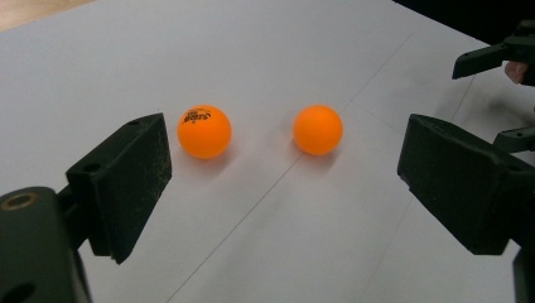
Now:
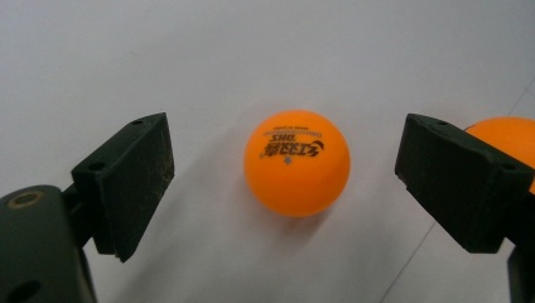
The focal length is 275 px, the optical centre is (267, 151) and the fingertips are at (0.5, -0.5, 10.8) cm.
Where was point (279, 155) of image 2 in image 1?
[190, 120]
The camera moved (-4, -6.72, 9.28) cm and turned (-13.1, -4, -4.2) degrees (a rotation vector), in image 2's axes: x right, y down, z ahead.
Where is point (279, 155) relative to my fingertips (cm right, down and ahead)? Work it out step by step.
Match in image 1: (190, 120)
Lens distortion: small
Corrected for the turn = (190, 120) rotated by (13.1, 4, 4.2) degrees = (212, 49)
Parallax in y = 49 - 155 = -106 px
Pixels from centre = 49 - 151 = -102 px
Depth = (focal length * move down - pixels from centre * move ahead) / parallax = (275 * (-6.72) - (-102) * 9.28) / (-106) = (-1848 - (-946.56)) / (-106) = -901.44 / (-106) = 8.5 cm
Right of the camera = (x - centre x) * depth / focal length = (279 - 267) * 8.5 / 275 = 0.4 cm
Down from the camera = (y - centre y) * depth / focal length = (155 - 151) * 8.5 / 275 = 0.1 cm
Offset = (right, down, depth) - fingertips = (0.4, 0.1, 8.5) - (0.5, -0.5, 10.8) = (-0.1, 0.6, -2.3) cm
Between the fingers? yes
